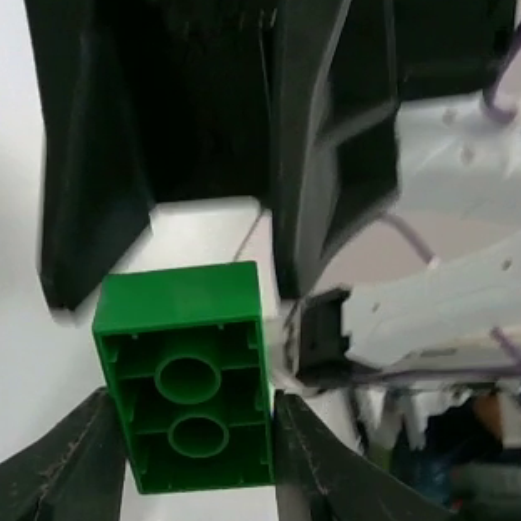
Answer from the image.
Can you estimate how wide the green lego at (179, 331) actually is?
=> 33 mm
